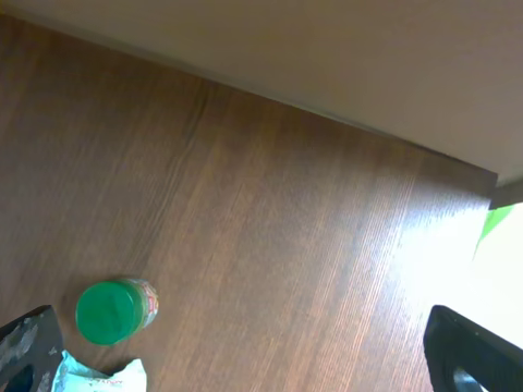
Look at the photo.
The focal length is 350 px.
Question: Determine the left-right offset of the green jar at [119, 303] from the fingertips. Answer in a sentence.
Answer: The lateral shift required before the jaws line up with the green jar at [119, 303] is 13.5 cm to the left.

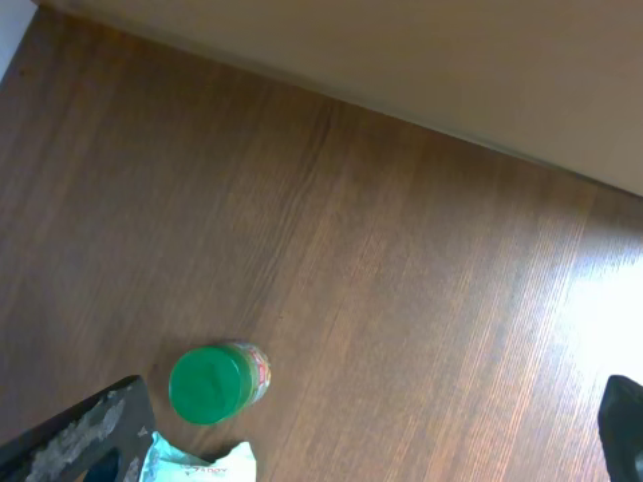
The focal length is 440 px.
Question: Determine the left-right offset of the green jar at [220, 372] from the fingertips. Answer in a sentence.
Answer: The lateral shift required before the jaws line up with the green jar at [220, 372] is 13.8 cm to the left.

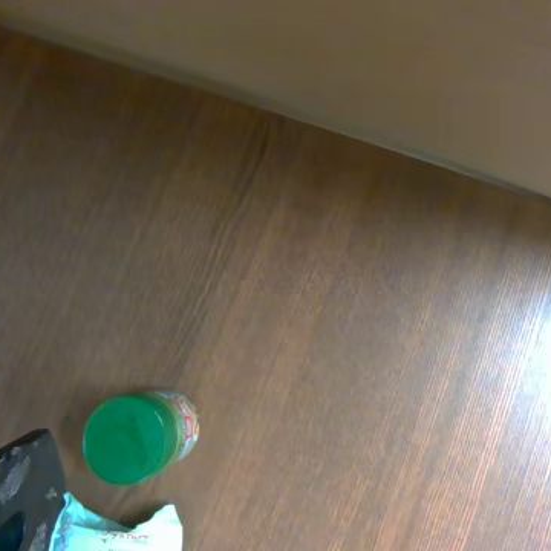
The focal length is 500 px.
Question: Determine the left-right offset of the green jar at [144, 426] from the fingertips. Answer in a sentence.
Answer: The lateral shift required before the jaws line up with the green jar at [144, 426] is 13.5 cm to the left.

